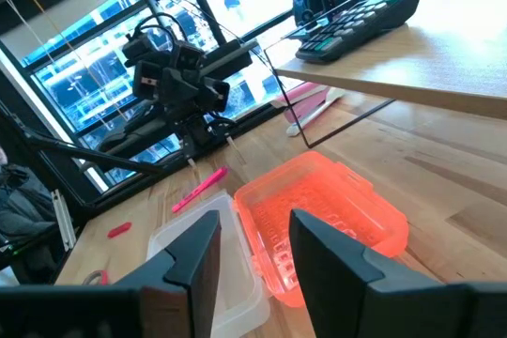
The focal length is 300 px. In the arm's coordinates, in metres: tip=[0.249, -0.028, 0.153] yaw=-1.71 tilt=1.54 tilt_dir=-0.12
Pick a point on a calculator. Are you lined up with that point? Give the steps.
Calculator: pixel (351, 23)
Spot straight below the gripper: below the image
Error right in the image ≈ 0.150 m
Error up in the image ≈ 0.290 m
Image right, in the arm's axes = (cos(yaw), sin(yaw)) = (cos(-1.71), sin(-1.71)) = (-0.139, -0.990)
Image up, in the arm's axes = (-sin(yaw), cos(yaw)) = (0.990, -0.139)
Move = error right · image right + error up · image up = 0.150 · (-0.139, -0.990) + 0.290 · (0.990, -0.139) = (0.266, -0.189) m
Goal = tip + move = (0.249, -0.028) + (0.266, -0.189) = (0.515, -0.217) m
Distance to move = √(0.266² + (-0.189)²) = 0.326 m
Lined up (within 0.02 m)? 0.326 ≥ 0.02, so no
